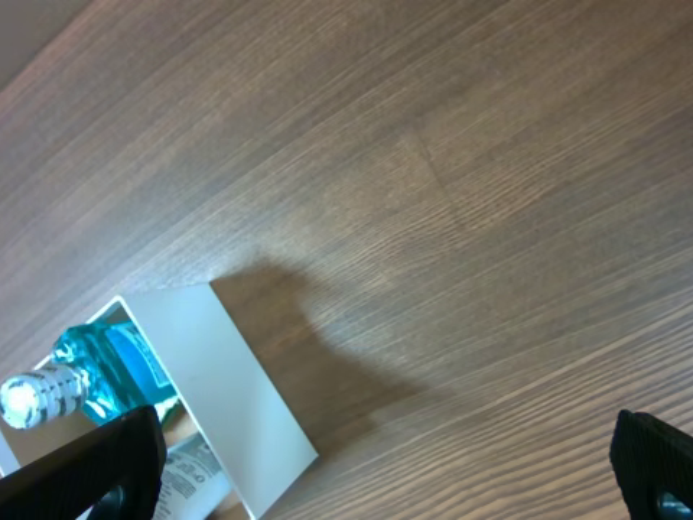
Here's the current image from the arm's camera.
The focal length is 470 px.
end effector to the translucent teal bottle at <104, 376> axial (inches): 6.8
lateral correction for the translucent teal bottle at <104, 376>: left
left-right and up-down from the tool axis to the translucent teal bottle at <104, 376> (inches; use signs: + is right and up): [-7.7, -4.9]
